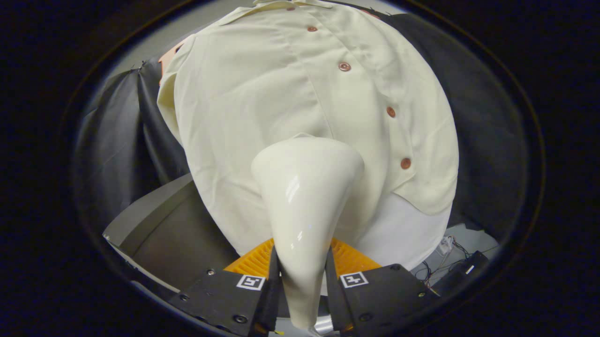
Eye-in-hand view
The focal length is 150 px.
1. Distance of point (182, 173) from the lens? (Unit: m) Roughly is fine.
0.54 metres
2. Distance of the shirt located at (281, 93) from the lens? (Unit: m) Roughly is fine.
0.14 metres
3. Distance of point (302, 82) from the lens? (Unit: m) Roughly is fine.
0.13 metres
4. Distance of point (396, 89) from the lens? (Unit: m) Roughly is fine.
0.14 metres
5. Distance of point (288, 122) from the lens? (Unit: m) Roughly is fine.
0.15 metres
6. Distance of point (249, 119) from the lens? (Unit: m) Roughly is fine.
0.14 metres
